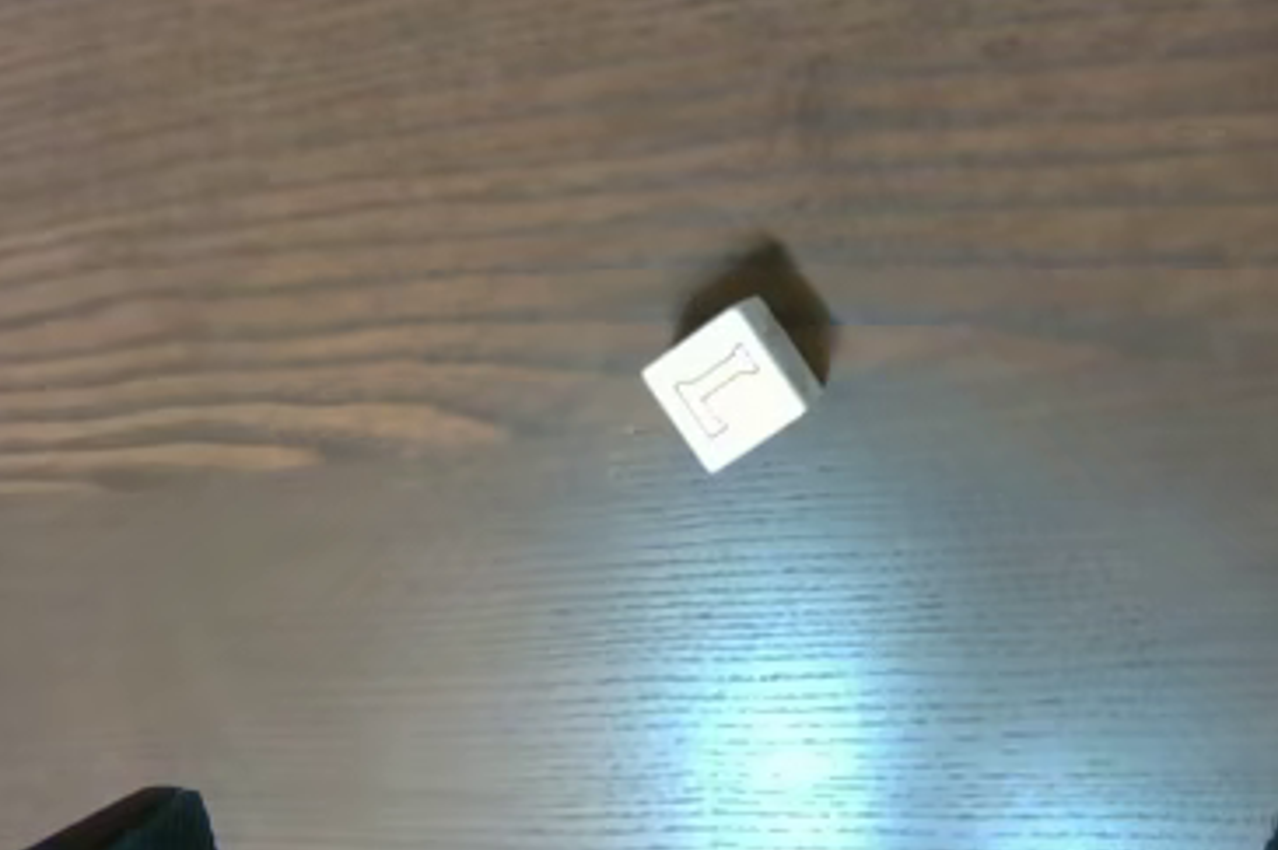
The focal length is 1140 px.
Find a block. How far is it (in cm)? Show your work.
Position in the image: (730, 379)
Edges: (674, 425), (791, 343)
Apparent size = √((791 − 674)² + (425 − 343)²) = 143 px
Actual size ≈ 3.5 cm
Distance from the camera = focal length × actual size / apparent size = 1140 × 3.5 / 143 = 27.9 cm
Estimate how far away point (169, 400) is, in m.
0.338
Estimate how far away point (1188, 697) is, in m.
0.293
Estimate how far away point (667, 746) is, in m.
0.327
